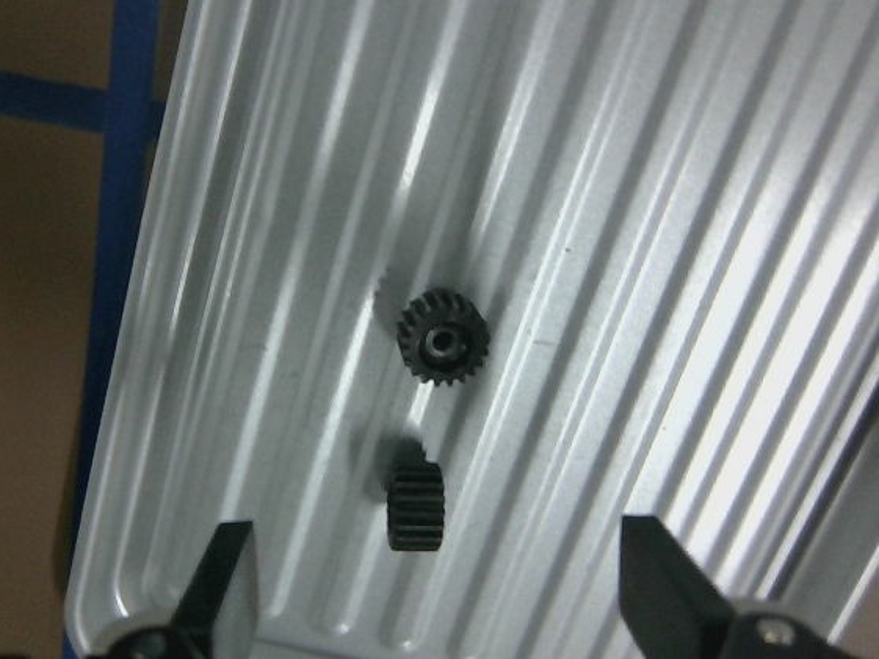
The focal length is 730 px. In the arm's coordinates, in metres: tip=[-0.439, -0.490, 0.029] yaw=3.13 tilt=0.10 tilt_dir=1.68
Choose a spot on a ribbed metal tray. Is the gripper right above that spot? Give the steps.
Ribbed metal tray: at (594, 119)
Going straight down, the gripper lands at: (428, 508)
Error right in the image ~ 0.040 m
Error up in the image ~ 0.090 m
Image right, in the arm's axes = (cos(yaw), sin(yaw)) = (cos(3.13), sin(3.13)) = (-1.000, 0.012)
Image up, in the arm's axes = (-sin(yaw), cos(yaw)) = (-0.012, -1.000)
Move = error right * image right + error up * image up = 0.040 * (-1.000, 0.012) + 0.090 * (-0.012, -1.000) = (-0.041, -0.090) m
Target = tip + move = (-0.439, -0.490) + (-0.041, -0.090) = (-0.480, -0.580) m
Length of the move = sqrt((-0.041)**2 + (-0.090)**2) = 0.099 m
Lined up (within 0.02 m)? 0.099 >= 0.02, so no
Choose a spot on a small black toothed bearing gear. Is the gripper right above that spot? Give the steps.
Small black toothed bearing gear: at (442, 329)
Going straight down, the gripper lands at: (428, 508)
Error right in the image ~ 0.004 m
Error up in the image ~ 0.043 m
Image right, in the arm's axes = (cos(yaw), sin(yaw)) = (cos(3.13), sin(3.13)) = (-1.000, 0.012)
Image up, in the arm's axes = (-sin(yaw), cos(yaw)) = (-0.012, -1.000)
Move = error right * image right + error up * image up = 0.004 * (-1.000, 0.012) + 0.043 * (-0.012, -1.000) = (-0.005, -0.043) m
Target = tip + move = (-0.439, -0.490) + (-0.005, -0.043) = (-0.444, -0.533) m
Length of the move = sqrt((-0.005)**2 + (-0.043)**2) = 0.043 m
Lined up (within 0.02 m)? 0.043 >= 0.02, so no
